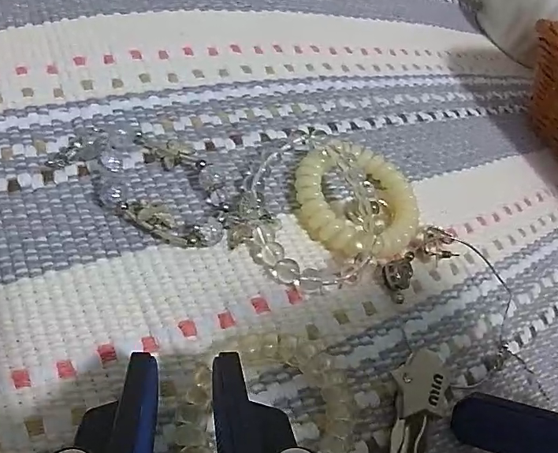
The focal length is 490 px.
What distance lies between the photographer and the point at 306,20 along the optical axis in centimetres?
26.7

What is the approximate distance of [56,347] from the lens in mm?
122

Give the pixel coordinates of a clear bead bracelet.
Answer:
(278,253)

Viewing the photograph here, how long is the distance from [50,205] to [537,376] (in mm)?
203

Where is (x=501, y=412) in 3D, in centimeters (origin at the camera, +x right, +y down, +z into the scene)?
(7.4, 5.8, 13.8)

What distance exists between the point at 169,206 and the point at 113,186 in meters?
0.020

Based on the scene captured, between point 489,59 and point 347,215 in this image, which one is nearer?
point 347,215

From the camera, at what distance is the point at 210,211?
168 millimetres

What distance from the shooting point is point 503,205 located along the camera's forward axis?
23.8cm

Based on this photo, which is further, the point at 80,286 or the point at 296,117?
the point at 296,117

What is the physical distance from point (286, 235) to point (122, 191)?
0.060m

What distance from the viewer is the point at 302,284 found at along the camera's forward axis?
0.163 m

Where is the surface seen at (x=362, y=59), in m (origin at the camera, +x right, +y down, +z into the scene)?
(0.051, -0.096, 0.270)

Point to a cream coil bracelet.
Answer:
(358, 197)

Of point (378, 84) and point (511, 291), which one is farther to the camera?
point (378, 84)

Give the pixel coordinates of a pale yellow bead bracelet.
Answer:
[302, 393]

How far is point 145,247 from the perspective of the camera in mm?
151

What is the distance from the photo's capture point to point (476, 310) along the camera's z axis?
0.187 metres

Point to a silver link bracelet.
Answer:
(135,190)

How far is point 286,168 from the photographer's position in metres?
0.194

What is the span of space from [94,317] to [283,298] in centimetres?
6.0
